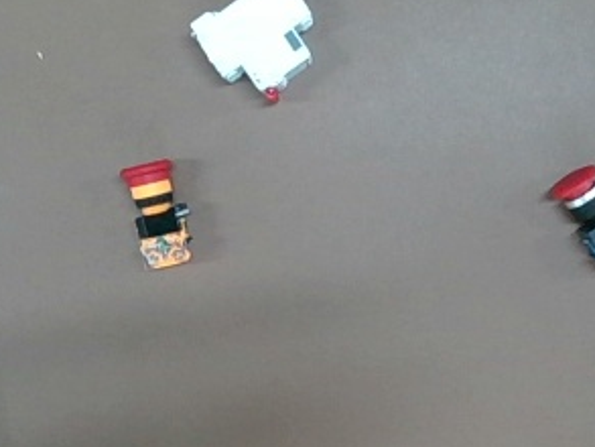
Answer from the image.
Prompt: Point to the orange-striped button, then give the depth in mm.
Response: column 159, row 214, 584mm

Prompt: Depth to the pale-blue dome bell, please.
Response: no pale-blue dome bell in this image

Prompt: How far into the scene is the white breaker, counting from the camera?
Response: 564mm

